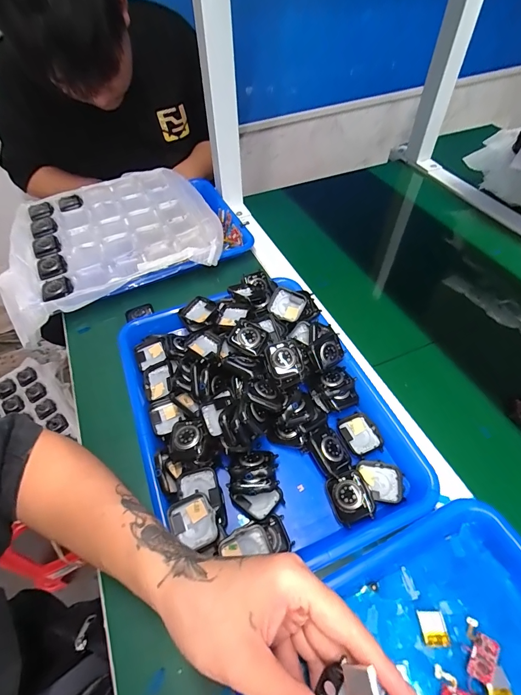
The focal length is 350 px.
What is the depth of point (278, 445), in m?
0.35
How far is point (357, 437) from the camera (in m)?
0.36
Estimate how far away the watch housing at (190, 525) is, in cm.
30.5
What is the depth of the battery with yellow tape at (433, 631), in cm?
26.9
